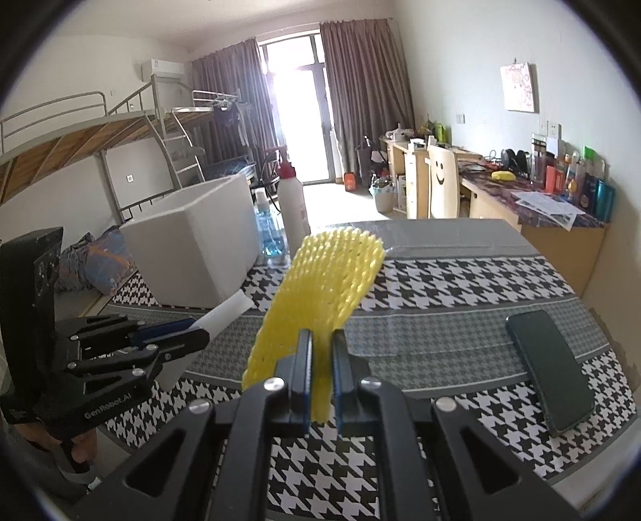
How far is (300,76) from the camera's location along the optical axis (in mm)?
2865

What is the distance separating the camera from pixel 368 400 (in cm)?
7.3

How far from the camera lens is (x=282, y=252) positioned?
46.1cm

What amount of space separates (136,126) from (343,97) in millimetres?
2739

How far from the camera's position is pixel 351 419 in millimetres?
67

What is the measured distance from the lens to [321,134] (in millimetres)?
3379

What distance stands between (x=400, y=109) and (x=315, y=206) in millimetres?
1991

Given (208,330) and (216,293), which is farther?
(216,293)

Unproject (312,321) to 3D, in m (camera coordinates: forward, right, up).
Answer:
(0.129, -0.004, -0.025)

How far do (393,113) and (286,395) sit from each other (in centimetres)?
387.5

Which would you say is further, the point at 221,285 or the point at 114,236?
the point at 114,236

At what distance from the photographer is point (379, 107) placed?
291.2 centimetres

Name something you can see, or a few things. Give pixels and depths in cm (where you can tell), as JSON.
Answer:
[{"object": "strip", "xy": [226, 311], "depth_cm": 19.0}, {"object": "table", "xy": [461, 281], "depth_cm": 31.9}, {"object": "black phone", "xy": [549, 365]}, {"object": "yellow foam net sleeve", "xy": [325, 281]}]

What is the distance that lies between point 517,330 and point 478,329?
5.1cm

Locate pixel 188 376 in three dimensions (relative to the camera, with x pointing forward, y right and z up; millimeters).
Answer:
(245, -159, -124)

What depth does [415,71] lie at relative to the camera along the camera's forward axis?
7.291ft

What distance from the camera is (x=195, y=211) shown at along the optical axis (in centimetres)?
26.9

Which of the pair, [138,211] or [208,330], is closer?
[208,330]
